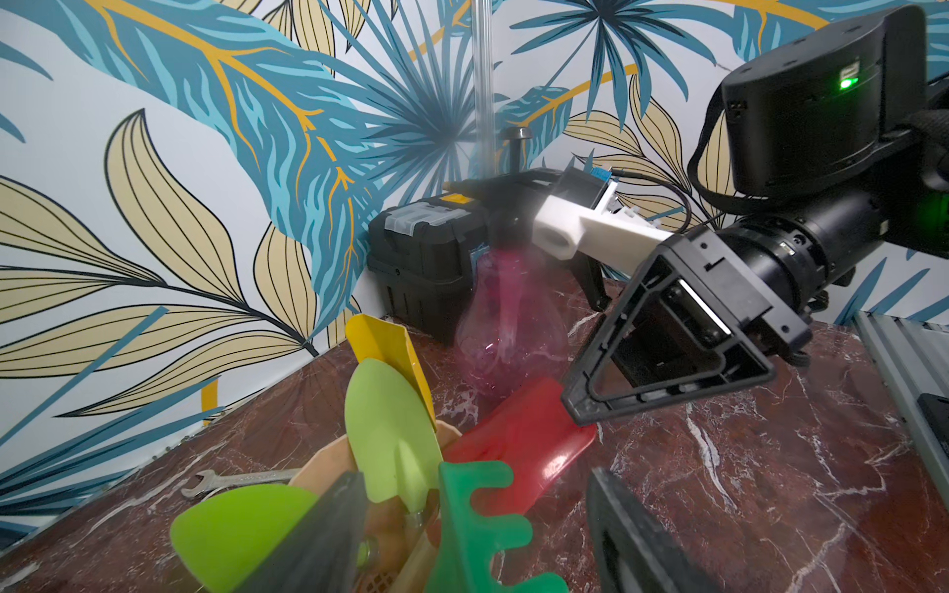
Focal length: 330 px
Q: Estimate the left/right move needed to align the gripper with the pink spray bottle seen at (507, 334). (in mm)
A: 42 mm right
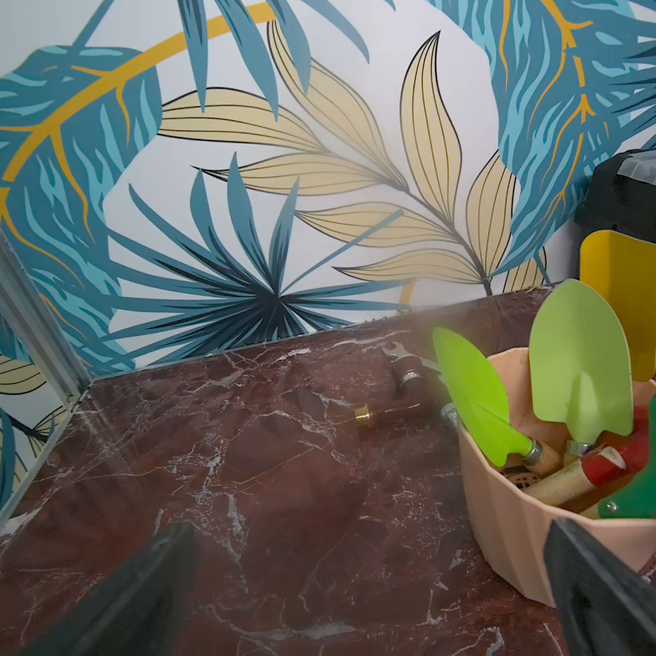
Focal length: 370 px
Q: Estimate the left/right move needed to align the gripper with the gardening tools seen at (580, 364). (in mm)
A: 151 mm right
